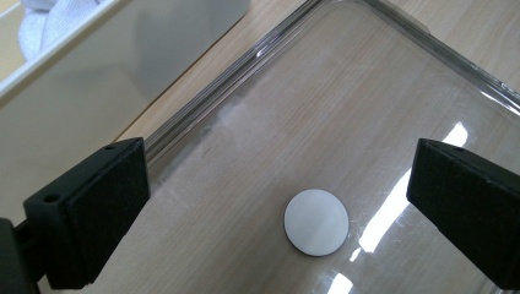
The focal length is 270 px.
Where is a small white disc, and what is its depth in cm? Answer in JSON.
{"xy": [317, 222], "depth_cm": 14.6}
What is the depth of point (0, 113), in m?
0.091
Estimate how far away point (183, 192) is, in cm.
15.5
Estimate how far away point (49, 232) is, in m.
0.055
